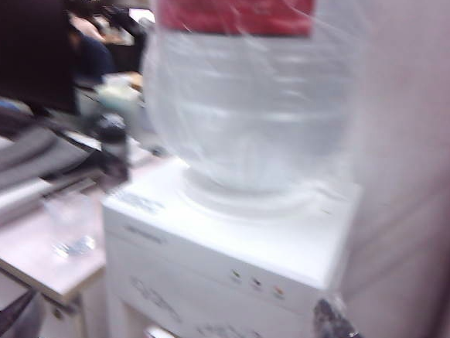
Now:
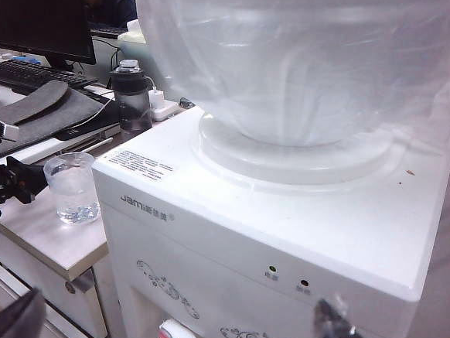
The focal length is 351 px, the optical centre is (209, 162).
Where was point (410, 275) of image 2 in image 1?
[321, 273]
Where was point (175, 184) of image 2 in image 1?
[167, 217]
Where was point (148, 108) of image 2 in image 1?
[126, 156]
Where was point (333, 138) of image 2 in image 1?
[276, 187]
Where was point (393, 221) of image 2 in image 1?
[313, 242]
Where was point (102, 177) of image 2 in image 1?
[111, 213]
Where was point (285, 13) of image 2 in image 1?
[245, 114]
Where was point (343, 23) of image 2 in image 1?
[278, 121]
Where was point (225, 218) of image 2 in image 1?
[205, 240]
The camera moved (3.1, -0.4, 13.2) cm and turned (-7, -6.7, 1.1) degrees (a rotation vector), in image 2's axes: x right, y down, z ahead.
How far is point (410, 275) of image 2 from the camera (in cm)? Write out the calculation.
Same point in image 1: (321, 273)
Lens distortion: small
With the camera's turn undone = (321, 273) rotated by (7, 6.7, -1.1) degrees = (366, 229)
Parallax in y = 229 - 275 = -46 px
Pixels from centre = 229 - 162 = 67 px
Depth = (focal length * move down - pixels from centre * move ahead) / parallax = (351 * (-0.4) - 67 * 13.2) / (-46) = (-140.4 - 884.4) / (-46) = -1024.8 / (-46) = 22.3 cm
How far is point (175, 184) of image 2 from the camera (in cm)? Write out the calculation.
Same point in image 1: (167, 217)
Lens distortion: small
With the camera's turn undone = (167, 217) rotated by (7, 6.7, -1.1) degrees = (209, 174)
Parallax in x = 209 - 175 = 34 px
Pixels from centre = 209 - 209 = 0 px
Depth = (focal length * move right - pixels from centre * move ahead) / parallax = (351 * 3.1 - 0 * 13.2) / 34 = (1088.1 - 0) / 34 = 1088.1 / 34 = 32.0 cm
